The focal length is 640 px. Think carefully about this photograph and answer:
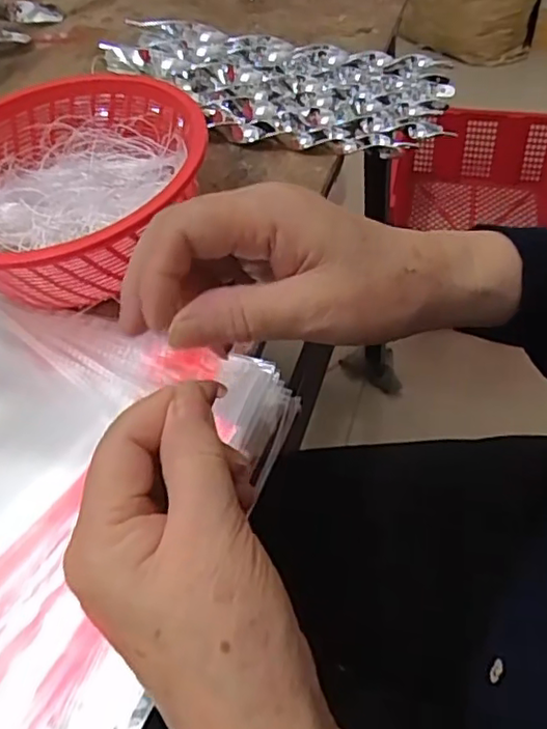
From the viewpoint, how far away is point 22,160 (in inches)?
17.60

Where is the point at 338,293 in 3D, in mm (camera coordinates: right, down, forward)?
(24, -27, 239)

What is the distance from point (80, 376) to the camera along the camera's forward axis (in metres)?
0.37

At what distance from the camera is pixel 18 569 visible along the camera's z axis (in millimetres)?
317

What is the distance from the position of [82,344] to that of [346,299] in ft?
0.65

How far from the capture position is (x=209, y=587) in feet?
0.69

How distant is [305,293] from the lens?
239mm

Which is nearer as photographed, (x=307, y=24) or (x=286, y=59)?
(x=286, y=59)

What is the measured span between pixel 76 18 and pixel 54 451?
0.53 m

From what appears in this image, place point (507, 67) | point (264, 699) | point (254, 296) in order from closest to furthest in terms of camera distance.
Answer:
point (264, 699), point (254, 296), point (507, 67)

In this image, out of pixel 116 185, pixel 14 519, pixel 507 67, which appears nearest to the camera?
pixel 14 519

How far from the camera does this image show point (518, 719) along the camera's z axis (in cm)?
36.5

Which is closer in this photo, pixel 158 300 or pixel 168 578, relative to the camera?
pixel 168 578

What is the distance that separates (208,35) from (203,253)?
1.248ft

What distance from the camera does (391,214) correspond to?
121.3 cm

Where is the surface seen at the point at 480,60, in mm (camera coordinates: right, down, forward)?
(603, -885, 1732)

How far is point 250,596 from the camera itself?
0.21 meters

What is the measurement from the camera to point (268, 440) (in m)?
0.35

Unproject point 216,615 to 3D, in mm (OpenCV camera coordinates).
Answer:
(-17, 72, 208)

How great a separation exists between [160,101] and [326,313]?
0.26 m

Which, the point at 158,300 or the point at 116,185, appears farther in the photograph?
the point at 116,185

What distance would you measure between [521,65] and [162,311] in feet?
6.33

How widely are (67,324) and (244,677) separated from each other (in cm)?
25.1
